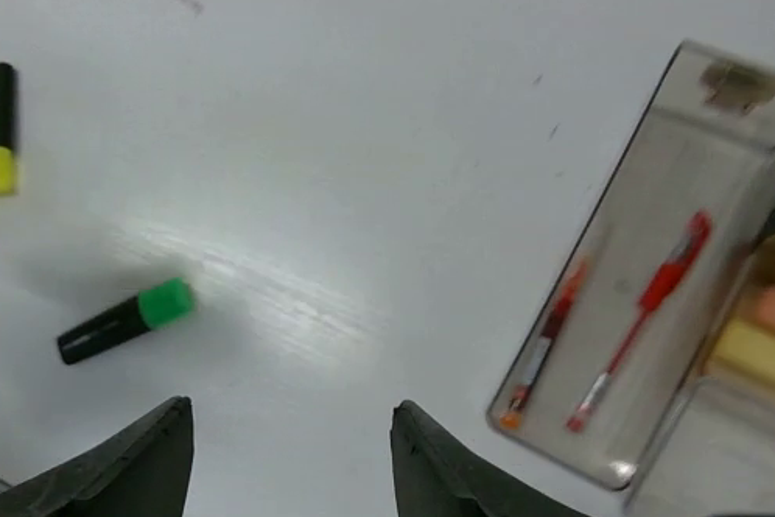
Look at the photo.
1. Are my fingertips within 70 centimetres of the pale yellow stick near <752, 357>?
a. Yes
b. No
a. Yes
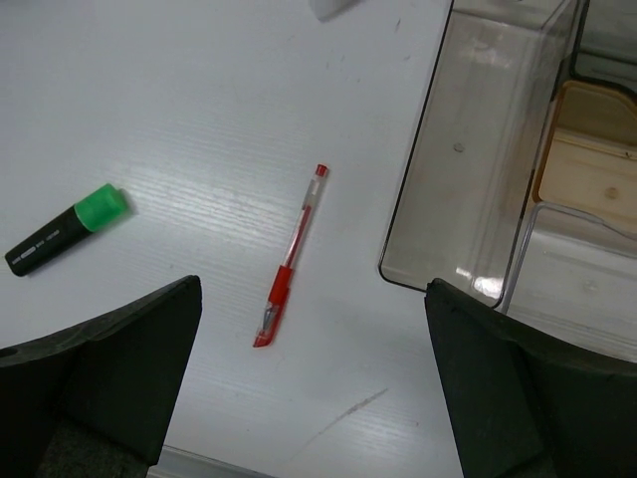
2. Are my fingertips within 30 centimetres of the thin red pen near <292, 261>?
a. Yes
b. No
a. Yes
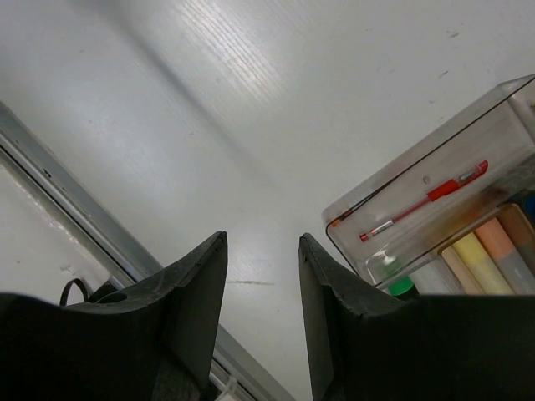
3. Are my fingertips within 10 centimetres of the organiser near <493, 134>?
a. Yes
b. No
b. No
